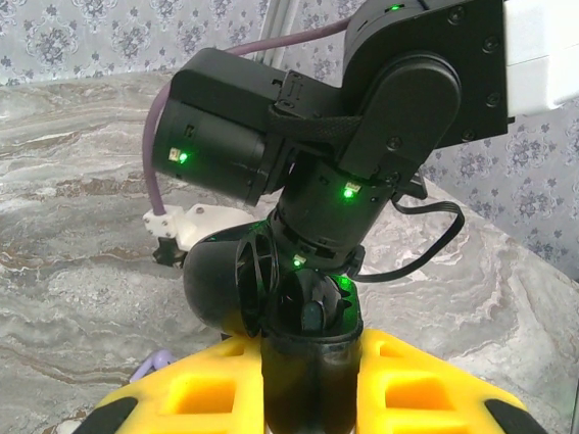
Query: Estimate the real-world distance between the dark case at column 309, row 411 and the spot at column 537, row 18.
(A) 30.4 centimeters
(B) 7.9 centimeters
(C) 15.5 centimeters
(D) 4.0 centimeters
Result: C
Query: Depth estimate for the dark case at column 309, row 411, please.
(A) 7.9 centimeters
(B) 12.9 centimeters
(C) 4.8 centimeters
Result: A
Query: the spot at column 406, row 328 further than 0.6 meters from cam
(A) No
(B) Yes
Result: A
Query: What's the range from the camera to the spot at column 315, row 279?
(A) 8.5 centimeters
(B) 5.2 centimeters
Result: A
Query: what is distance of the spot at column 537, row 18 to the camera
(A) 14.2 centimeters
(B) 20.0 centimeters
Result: A
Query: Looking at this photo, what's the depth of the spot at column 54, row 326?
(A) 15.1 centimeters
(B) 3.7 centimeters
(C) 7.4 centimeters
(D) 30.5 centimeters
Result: D
